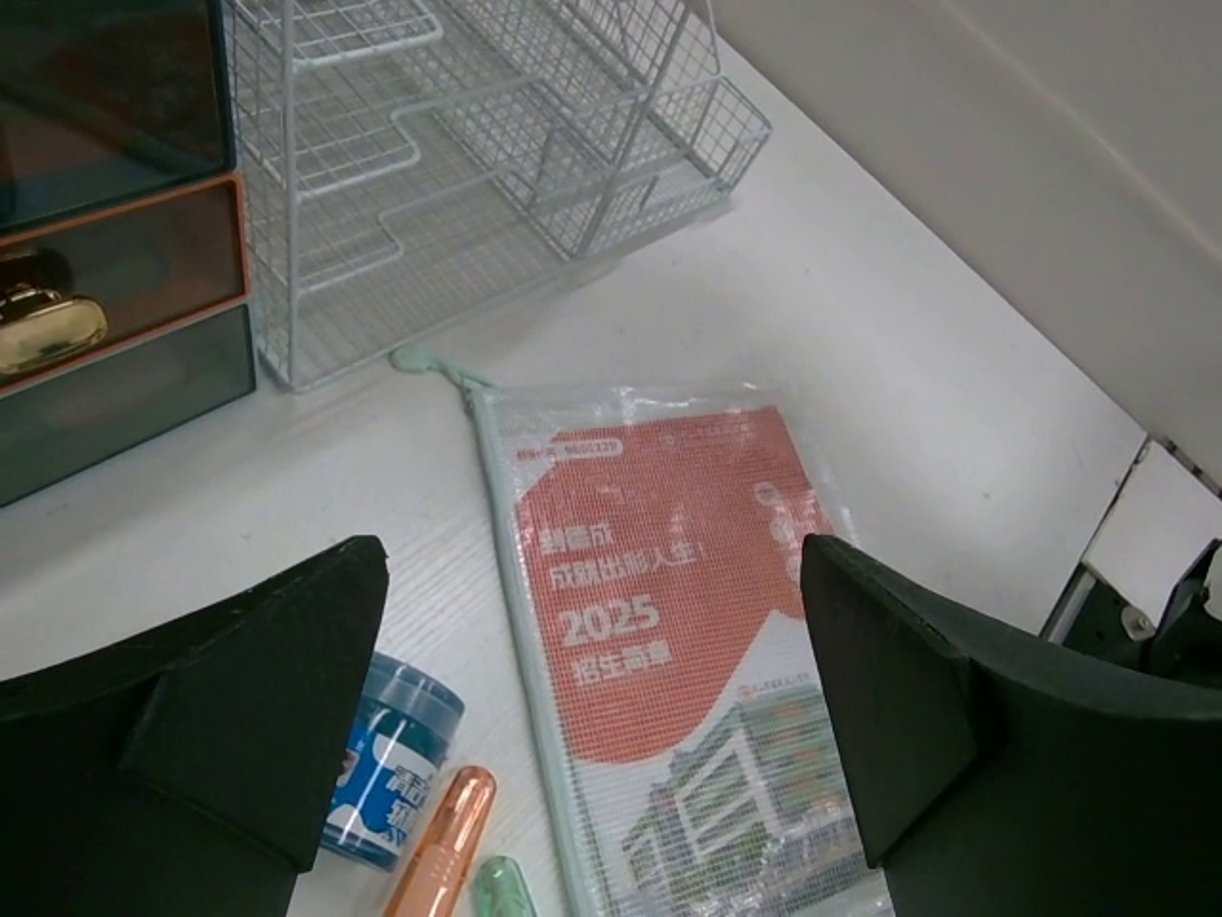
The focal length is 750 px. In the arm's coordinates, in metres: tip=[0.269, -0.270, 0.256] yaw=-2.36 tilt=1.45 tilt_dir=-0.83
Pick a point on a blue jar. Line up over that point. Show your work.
Blue jar: at (409, 715)
Spot straight below the gripper: (447, 750)
Gap right in the image ≈ -0.018 m
Gap up in the image ≈ 0.010 m
Image right, in the arm's axes = (cos(yaw), sin(yaw)) = (cos(-2.36), sin(-2.36)) = (-0.710, -0.704)
Image up, in the arm's axes = (-sin(yaw), cos(yaw)) = (0.704, -0.710)
Move = gap right × image right + gap up × image up = -0.018 × (-0.710, -0.704) + 0.010 × (0.704, -0.710) = (0.020, 0.006) m
Goal = tip + move = (0.269, -0.270) + (0.020, 0.006) = (0.289, -0.264) m
Length of the move = √(0.020² + 0.006²) = 0.021 m
Lined up before moving (within 0.02 m)? 0.021 ≥ 0.02, so no
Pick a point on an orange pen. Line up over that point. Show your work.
Orange pen: at (434, 877)
Spot straight below the gripper: (447, 750)
Gap right in the image ≈ 0.003 m
Gap up in the image ≈ -0.047 m
Image right, in the arm's axes = (cos(yaw), sin(yaw)) = (cos(-2.36), sin(-2.36)) = (-0.710, -0.704)
Image up, in the arm's axes = (-sin(yaw), cos(yaw)) = (0.704, -0.710)
Move = gap right × image right + gap up × image up = 0.003 × (-0.710, -0.704) + (-0.047) × (0.704, -0.710) = (-0.035, 0.031) m
Goal = tip + move = (0.269, -0.270) + (-0.035, 0.031) = (0.234, -0.239) m
Length of the move = √((-0.035)² + 0.031²) = 0.047 m
Lined up before moving (within 0.02 m)? 0.047 ≥ 0.02, so no
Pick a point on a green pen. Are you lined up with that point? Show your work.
Green pen: at (493, 887)
Spot straight below the gripper: (447, 750)
Gap right in the image ≈ 0.030 m
Gap up in the image ≈ -0.049 m
Image right, in the arm's axes = (cos(yaw), sin(yaw)) = (cos(-2.36), sin(-2.36)) = (-0.710, -0.704)
Image up, in the arm's axes = (-sin(yaw), cos(yaw)) = (0.704, -0.710)
Move = gap right × image right + gap up × image up = 0.030 × (-0.710, -0.704) + (-0.049) × (0.704, -0.710) = (-0.056, 0.014) m
Goal = tip + move = (0.269, -0.270) + (-0.056, 0.014) = (0.213, -0.256) m
Length of the move = √((-0.056)² + 0.014²) = 0.058 m
Lined up (within 0.02 m)? 0.058 ≥ 0.02, so no
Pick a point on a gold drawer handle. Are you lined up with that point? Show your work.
Gold drawer handle: at (48, 325)
Spot straight below the gripper: (447, 750)
Gap right in the image ≈ -0.165 m
Gap up in the image ≈ 0.116 m
Image right, in the arm's axes = (cos(yaw), sin(yaw)) = (cos(-2.36), sin(-2.36)) = (-0.710, -0.704)
Image up, in the arm's axes = (-sin(yaw), cos(yaw)) = (0.704, -0.710)
Move = gap right × image right + gap up × image up = -0.165 × (-0.710, -0.704) + 0.116 × (0.704, -0.710) = (0.199, 0.034) m
Goal = tip + move = (0.269, -0.270) + (0.199, 0.034) = (0.468, -0.236) m
Length of the move = √(0.199² + 0.034²) = 0.202 m
Lined up (within 0.02 m)? 0.202 ≥ 0.02, so no
